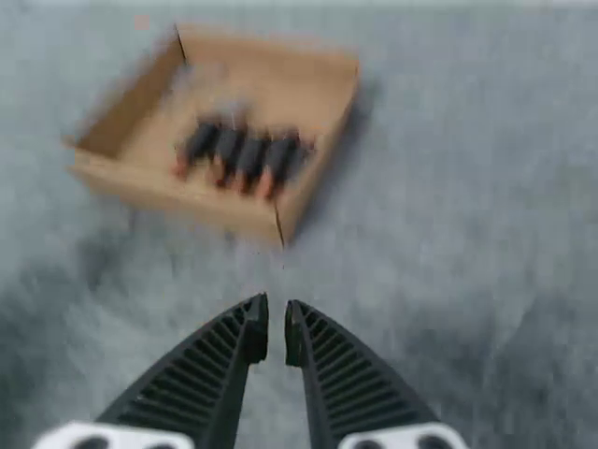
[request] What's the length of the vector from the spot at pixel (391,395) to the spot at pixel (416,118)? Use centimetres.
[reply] 28.3
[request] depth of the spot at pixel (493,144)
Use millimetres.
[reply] 314
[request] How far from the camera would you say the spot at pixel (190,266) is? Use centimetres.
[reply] 25.6
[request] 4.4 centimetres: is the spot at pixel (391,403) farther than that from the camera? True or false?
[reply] true
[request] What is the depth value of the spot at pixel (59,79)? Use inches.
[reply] 15.5
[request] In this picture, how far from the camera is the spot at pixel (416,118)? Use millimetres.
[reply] 335
